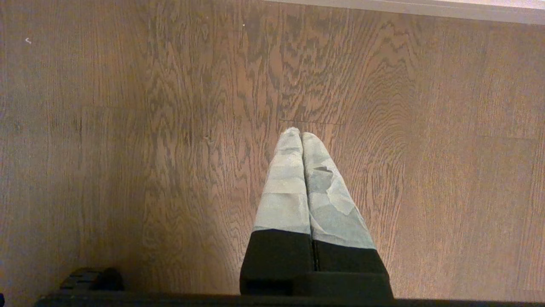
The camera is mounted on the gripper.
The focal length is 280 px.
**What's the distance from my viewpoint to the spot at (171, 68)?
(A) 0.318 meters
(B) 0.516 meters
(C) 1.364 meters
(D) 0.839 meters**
B

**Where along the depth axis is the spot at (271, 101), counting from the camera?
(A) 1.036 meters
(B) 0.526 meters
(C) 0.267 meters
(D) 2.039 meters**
B

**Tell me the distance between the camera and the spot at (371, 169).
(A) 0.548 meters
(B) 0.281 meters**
A

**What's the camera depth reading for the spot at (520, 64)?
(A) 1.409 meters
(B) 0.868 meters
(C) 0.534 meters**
C

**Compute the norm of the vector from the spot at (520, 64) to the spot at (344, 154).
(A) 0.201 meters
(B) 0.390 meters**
B

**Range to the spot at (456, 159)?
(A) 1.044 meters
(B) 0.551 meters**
B

